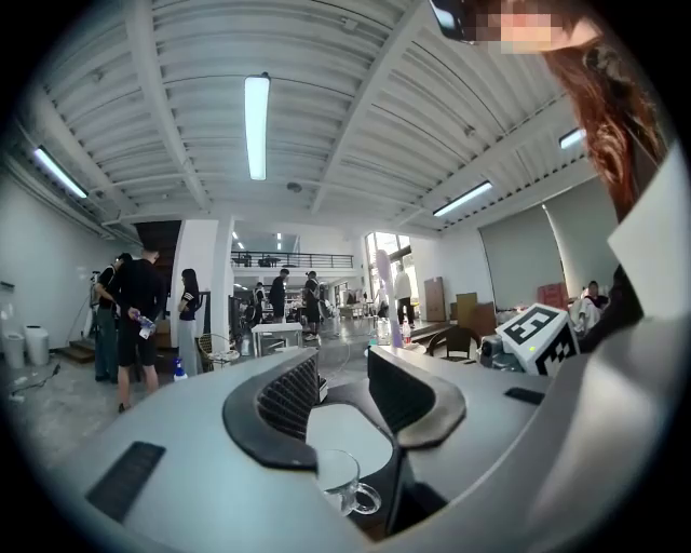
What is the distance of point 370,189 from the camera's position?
2459mm

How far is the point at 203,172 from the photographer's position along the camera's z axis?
1.540m

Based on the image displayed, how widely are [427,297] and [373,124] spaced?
4488 mm

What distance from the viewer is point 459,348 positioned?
1.398m

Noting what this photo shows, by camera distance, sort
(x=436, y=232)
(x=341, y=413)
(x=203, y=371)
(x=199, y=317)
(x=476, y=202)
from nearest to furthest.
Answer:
(x=341, y=413) < (x=203, y=371) < (x=199, y=317) < (x=476, y=202) < (x=436, y=232)

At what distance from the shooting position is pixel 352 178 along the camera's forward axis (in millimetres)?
2186

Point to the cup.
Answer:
(340, 484)

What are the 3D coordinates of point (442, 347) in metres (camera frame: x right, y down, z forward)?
(1.913, 1.453, 2.662)

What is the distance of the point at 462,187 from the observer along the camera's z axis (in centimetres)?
229.4

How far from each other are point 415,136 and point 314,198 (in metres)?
1.667

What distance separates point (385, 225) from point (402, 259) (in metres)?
2.450

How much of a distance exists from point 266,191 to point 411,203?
261.5cm

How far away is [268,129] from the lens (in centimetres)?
126.7

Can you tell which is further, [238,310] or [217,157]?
[238,310]

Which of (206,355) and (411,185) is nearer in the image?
(206,355)

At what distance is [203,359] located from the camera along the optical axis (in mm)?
1709

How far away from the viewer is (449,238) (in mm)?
3992

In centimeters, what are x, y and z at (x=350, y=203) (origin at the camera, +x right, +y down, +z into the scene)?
(14.6, -126.4, 286.2)
